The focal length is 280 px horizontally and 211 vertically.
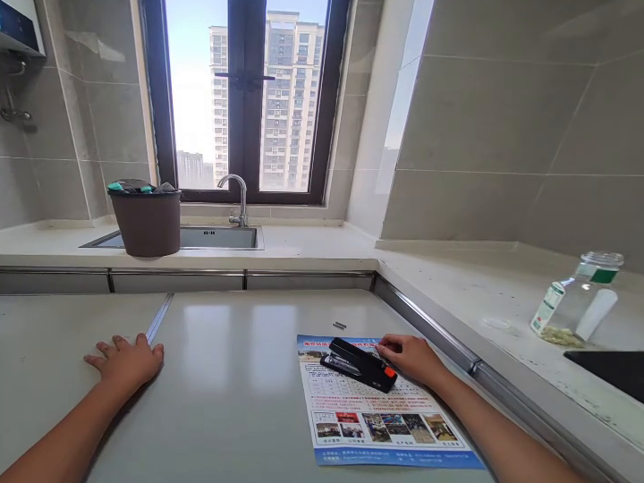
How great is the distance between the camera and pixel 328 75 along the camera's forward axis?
118.8 centimetres

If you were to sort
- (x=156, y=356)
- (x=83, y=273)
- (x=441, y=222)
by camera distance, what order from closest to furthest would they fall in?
(x=156, y=356) → (x=83, y=273) → (x=441, y=222)

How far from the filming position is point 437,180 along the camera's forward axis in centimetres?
102.7

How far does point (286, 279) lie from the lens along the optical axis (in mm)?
966

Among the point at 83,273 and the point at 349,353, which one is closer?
the point at 349,353

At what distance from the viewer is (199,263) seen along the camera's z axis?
2.677 ft

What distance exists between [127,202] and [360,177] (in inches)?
39.91

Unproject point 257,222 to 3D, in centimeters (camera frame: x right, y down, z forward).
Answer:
(-31.5, -12.4, 131.9)

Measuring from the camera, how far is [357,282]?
99.6 centimetres

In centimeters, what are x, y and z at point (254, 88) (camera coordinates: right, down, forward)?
(-28.3, -85.4, 113.2)

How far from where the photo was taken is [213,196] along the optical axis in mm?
1296

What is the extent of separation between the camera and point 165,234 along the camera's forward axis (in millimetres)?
771

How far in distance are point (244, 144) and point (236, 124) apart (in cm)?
12.0

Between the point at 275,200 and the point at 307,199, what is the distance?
171mm

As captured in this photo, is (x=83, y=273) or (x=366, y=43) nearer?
(x=83, y=273)

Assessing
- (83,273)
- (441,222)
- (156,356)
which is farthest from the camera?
(441,222)

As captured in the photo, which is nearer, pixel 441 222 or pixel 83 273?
pixel 83 273

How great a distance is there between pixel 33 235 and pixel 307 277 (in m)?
1.045

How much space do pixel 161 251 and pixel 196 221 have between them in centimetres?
48.2

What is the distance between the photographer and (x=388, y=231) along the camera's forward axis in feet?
3.428

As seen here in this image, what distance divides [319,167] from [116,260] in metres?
1.057

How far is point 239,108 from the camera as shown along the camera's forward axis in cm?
118.2

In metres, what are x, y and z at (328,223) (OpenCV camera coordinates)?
(0.024, -0.115, 1.399)
